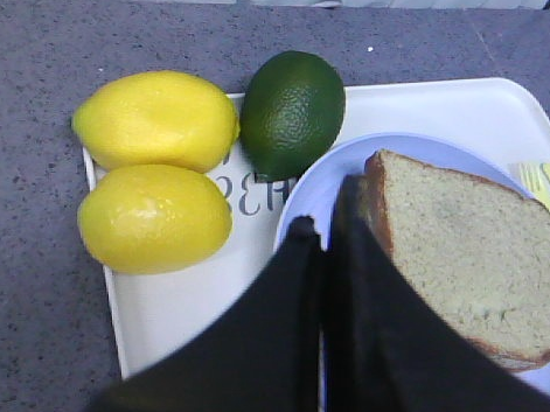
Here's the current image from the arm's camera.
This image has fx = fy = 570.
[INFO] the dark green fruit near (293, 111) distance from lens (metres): 0.337
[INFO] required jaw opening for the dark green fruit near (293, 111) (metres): 0.063
